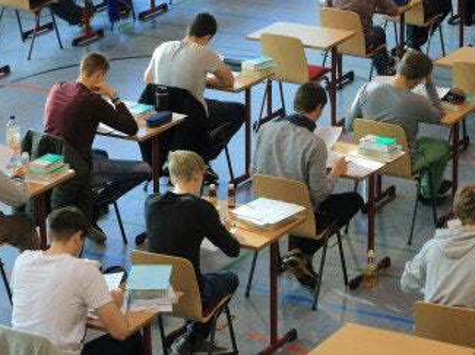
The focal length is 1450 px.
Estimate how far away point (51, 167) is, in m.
8.922
